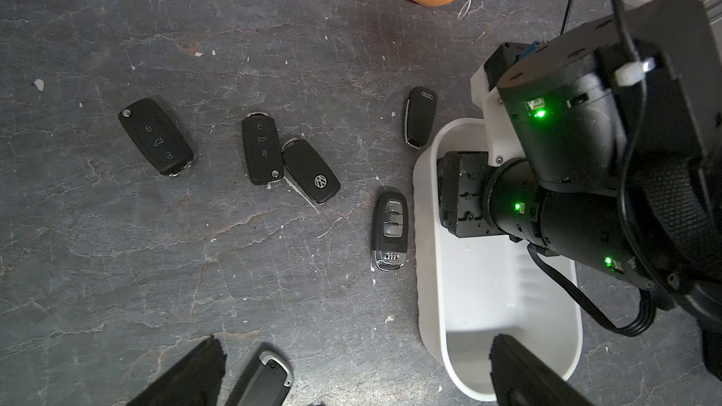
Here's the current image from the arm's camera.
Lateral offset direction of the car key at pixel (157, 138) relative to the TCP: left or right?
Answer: left
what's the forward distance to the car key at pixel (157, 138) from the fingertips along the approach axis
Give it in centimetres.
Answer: 18.1
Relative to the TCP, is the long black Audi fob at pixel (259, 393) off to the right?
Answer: no
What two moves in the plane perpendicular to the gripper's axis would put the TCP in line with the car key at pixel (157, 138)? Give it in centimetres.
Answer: 17.7 left, 2.1 up
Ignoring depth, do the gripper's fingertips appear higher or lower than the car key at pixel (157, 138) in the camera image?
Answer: lower
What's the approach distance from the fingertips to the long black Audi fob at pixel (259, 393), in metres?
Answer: 0.081
